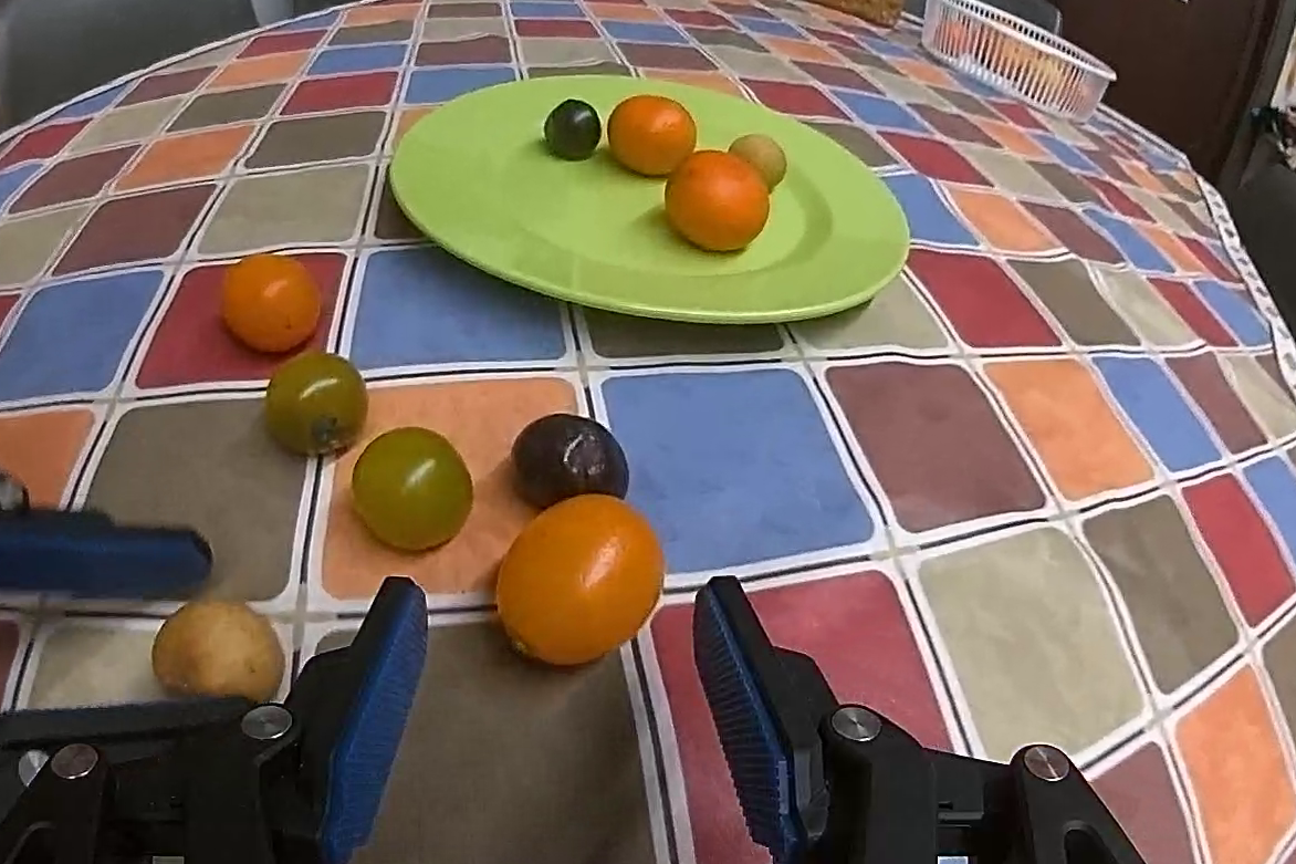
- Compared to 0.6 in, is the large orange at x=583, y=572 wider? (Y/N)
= Y
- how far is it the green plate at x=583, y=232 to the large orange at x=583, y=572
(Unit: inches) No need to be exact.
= 6
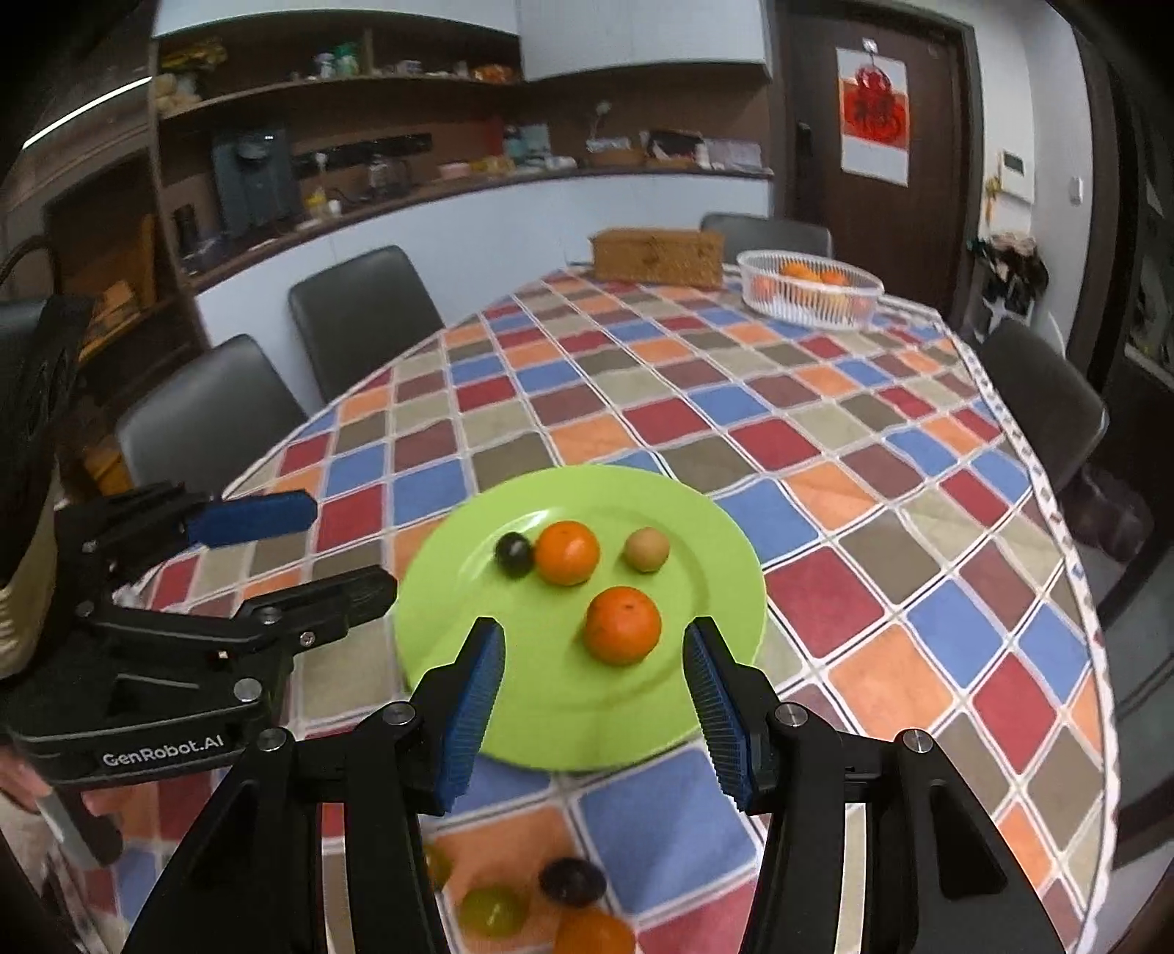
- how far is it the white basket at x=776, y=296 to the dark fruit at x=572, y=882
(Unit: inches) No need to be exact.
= 30
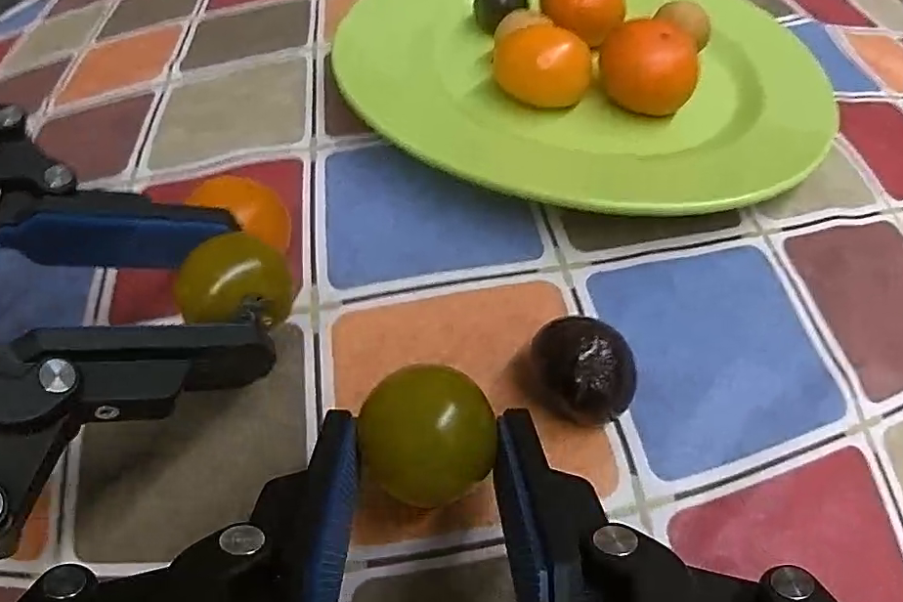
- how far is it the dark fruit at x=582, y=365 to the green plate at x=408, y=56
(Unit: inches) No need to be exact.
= 6
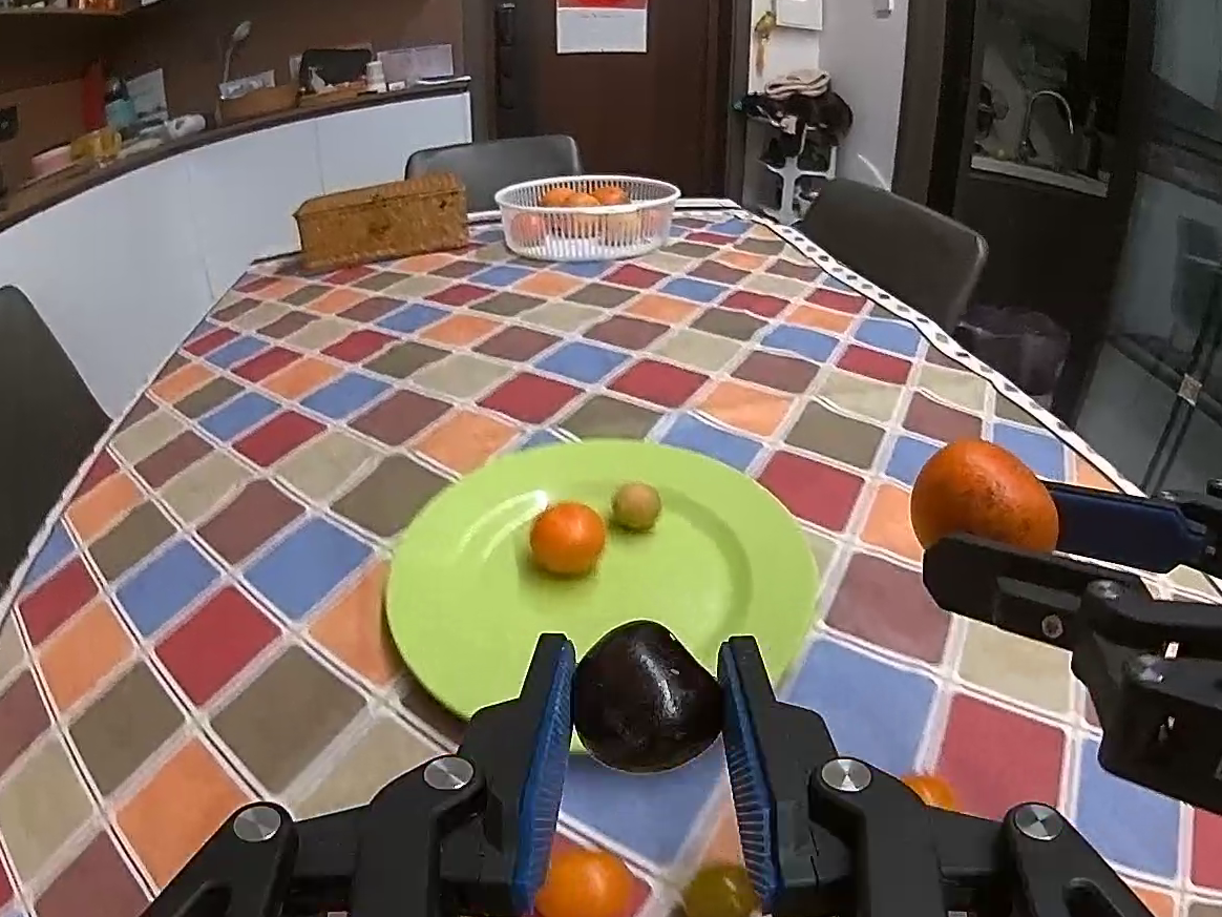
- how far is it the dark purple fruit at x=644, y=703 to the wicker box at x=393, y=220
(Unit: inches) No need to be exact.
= 35
